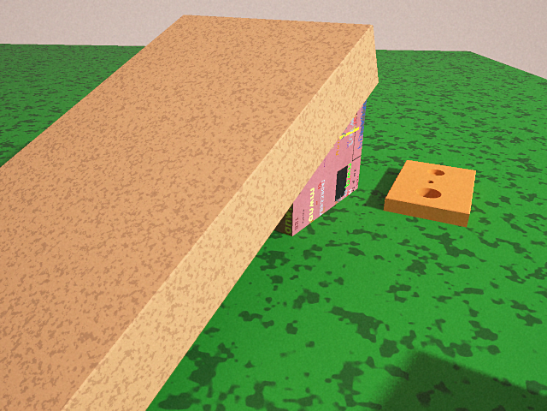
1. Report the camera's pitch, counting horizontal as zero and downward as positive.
approximately 26°
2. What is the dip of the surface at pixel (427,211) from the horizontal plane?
approximately 89°
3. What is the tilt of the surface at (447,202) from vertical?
approximately 90°
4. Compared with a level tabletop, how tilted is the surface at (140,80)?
approximately 26°
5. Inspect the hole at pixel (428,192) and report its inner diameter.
approximately 16 millimetres
